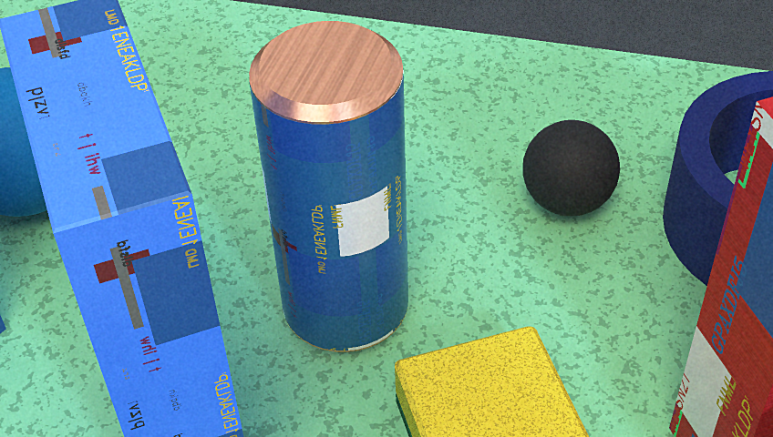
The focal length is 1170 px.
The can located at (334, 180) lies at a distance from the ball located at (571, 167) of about 0.136 m.
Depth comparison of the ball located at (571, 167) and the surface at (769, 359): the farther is the ball located at (571, 167).
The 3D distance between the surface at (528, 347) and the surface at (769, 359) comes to 0.107 m.
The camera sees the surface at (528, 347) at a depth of 0.449 m.
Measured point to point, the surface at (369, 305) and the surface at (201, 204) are 0.121 m apart.
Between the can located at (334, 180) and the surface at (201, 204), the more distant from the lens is the surface at (201, 204).
